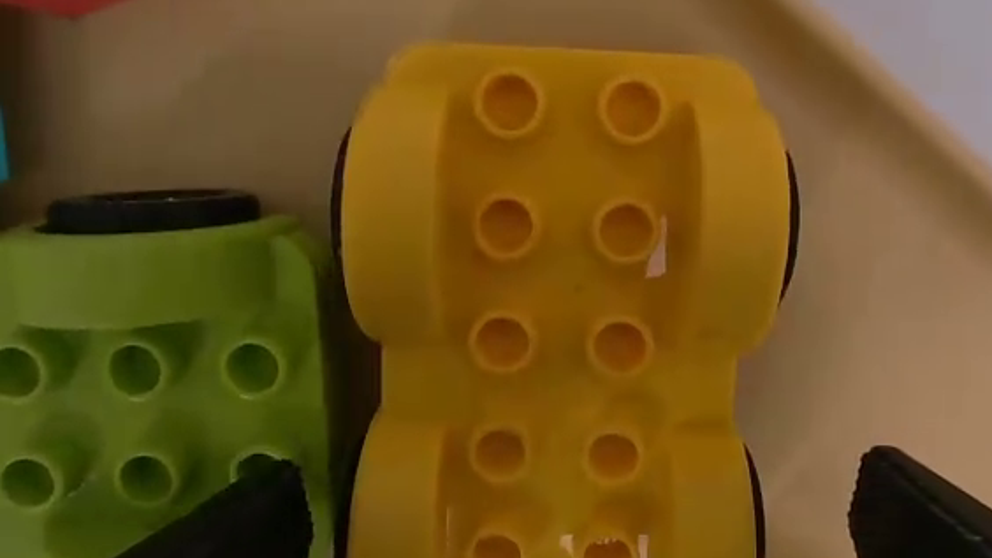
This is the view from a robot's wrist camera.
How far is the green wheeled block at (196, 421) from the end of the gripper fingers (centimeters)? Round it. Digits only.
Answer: 5
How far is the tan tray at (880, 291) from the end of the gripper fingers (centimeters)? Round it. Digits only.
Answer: 7
